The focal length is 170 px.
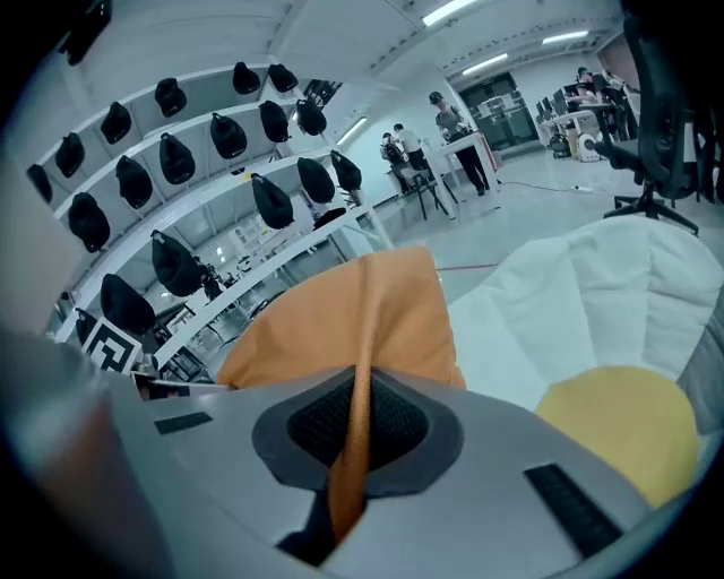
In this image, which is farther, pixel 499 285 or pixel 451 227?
pixel 451 227

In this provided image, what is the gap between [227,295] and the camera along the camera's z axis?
0.57 metres

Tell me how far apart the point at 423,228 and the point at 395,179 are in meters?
2.66

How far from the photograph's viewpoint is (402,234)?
227.6 cm

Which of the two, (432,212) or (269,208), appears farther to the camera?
(432,212)

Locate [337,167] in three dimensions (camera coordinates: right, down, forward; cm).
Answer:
(-15.4, -68.5, 90.3)

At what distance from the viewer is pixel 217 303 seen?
545 mm

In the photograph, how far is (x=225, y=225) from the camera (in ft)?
3.19

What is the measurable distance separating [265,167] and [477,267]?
126.9 cm

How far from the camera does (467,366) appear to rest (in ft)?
0.99

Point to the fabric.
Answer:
(367, 327)

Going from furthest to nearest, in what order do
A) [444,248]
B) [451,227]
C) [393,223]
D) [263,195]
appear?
[393,223] → [451,227] → [444,248] → [263,195]

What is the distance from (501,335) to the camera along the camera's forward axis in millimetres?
306

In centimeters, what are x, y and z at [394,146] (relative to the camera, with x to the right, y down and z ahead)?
(69.9, -311.7, 327.0)

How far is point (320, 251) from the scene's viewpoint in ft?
11.91

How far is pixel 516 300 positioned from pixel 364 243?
142.4cm

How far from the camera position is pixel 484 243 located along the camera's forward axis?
42.49 inches

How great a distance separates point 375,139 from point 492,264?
486.1cm
